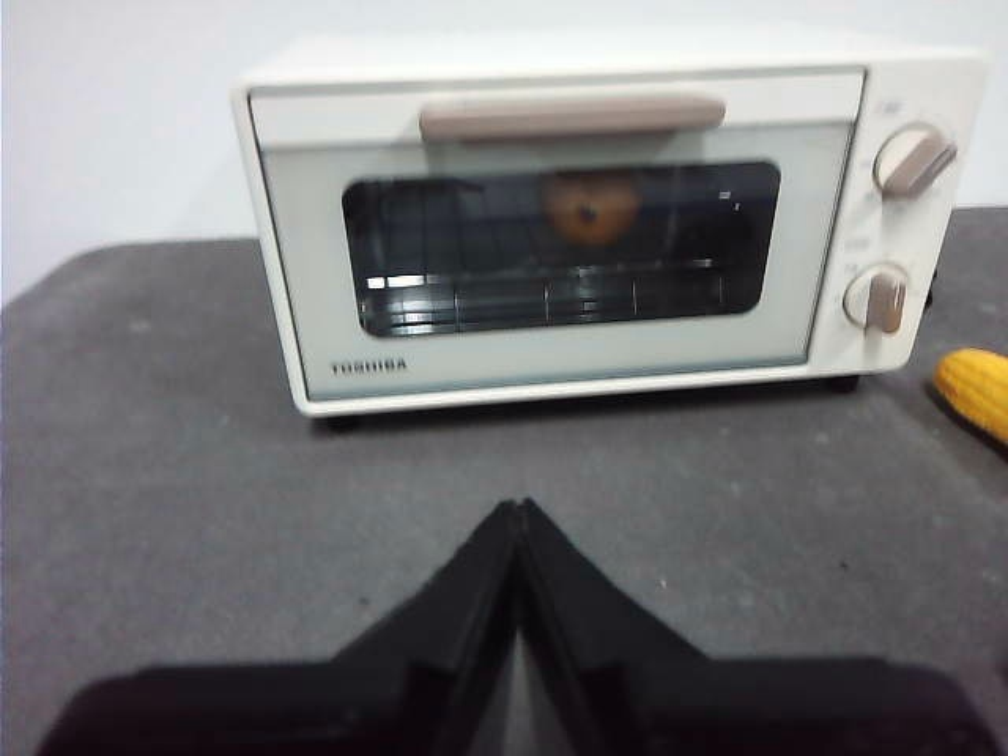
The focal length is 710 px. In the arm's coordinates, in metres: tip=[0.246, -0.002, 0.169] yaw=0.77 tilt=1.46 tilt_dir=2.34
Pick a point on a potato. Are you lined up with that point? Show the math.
Potato: pixel (591, 207)
Where the gripper would land, going straight down: below the image
Offset right in the image ~ 0.038 m
Offset up in the image ~ 0.266 m
Image right, in the arm's axes = (cos(yaw), sin(yaw)) = (cos(0.77), sin(0.77)) = (0.718, 0.696)
Image up, in the arm's axes = (-sin(yaw), cos(yaw)) = (-0.696, 0.718)
Move = offset right * image right + offset up * image up = 0.038 * (0.718, 0.696) + 0.266 * (-0.696, 0.718) = (-0.158, 0.217) m
New position = tip + move = (0.246, -0.002) + (-0.158, 0.217) = (0.088, 0.215) m
Distance to move = sqrt((-0.158)**2 + 0.217**2) = 0.268 m
Lined up (within 0.02 m)? 0.268 >= 0.02, so no
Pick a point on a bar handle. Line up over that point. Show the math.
Bar handle: pixel (570, 115)
Where the gripper would land, going straight down: below the image
Offset right in the image ~ 0.024 m
Offset up in the image ~ 0.234 m
Image right, in the arm's axes = (cos(yaw), sin(yaw)) = (cos(0.77), sin(0.77)) = (0.718, 0.696)
Image up, in the arm's axes = (-sin(yaw), cos(yaw)) = (-0.696, 0.718)
Move = offset right * image right + offset up * image up = 0.024 * (0.718, 0.696) + 0.234 * (-0.696, 0.718) = (-0.146, 0.185) m
New position = tip + move = (0.246, -0.002) + (-0.146, 0.185) = (0.100, 0.183) m
Distance to move = sqrt((-0.146)**2 + 0.185**2) = 0.236 m
Lined up to begin with (within 0.02 m)? 0.236 >= 0.02, so no
